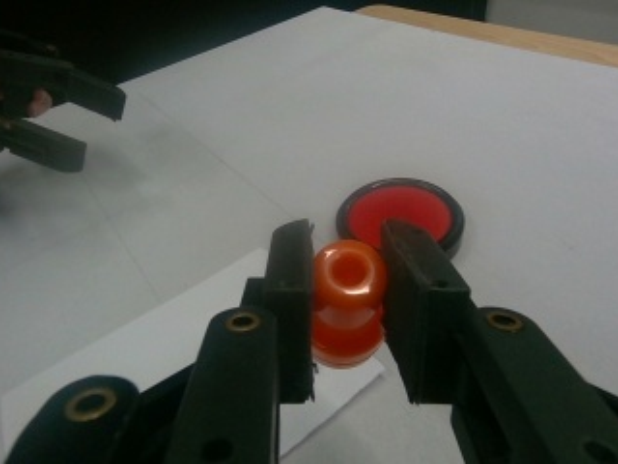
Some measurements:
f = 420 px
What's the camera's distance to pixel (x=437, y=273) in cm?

~7.9 centimeters

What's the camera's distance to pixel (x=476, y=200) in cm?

~24.7 centimeters

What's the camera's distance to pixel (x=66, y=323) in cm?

~22.4 centimeters

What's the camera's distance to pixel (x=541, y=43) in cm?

~44.0 centimeters

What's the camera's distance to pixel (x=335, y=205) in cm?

~26.3 centimeters

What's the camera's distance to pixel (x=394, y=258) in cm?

~9.0 centimeters

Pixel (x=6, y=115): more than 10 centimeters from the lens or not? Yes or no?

Yes

